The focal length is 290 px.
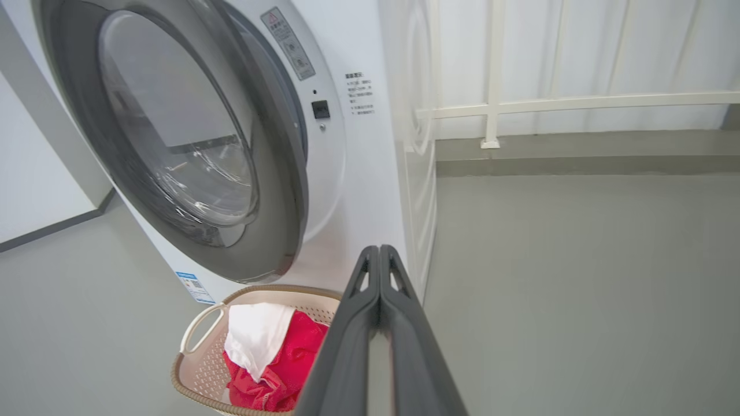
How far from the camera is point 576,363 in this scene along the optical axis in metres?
0.473

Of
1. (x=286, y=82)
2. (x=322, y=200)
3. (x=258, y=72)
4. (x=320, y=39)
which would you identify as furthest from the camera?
(x=322, y=200)

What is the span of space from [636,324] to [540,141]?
773 mm

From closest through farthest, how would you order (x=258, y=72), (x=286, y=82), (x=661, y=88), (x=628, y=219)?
1. (x=258, y=72)
2. (x=286, y=82)
3. (x=628, y=219)
4. (x=661, y=88)

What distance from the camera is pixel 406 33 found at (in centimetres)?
38.6

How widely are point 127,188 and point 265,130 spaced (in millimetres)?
418

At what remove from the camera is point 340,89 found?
0.329m

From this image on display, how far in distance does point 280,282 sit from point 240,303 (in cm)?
8.8

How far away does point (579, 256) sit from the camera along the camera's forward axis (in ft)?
2.202

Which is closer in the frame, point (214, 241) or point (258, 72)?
point (258, 72)

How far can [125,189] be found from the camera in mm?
497

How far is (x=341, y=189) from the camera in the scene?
1.338 feet

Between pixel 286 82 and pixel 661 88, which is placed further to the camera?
pixel 661 88

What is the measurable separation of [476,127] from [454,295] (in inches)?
30.28

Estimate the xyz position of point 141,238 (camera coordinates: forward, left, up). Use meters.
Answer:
(1.144, 0.928, -0.131)

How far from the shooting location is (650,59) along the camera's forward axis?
0.866 meters

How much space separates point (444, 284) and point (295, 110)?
514 millimetres

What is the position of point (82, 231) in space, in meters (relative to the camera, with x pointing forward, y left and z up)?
(1.316, 1.368, -0.124)

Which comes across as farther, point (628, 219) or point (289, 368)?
point (628, 219)

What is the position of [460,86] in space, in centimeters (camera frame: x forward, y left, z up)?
(106.3, -34.7, 44.9)

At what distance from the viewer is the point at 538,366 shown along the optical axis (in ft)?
1.575

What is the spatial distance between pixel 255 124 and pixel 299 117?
135 mm

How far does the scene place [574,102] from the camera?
3.186ft
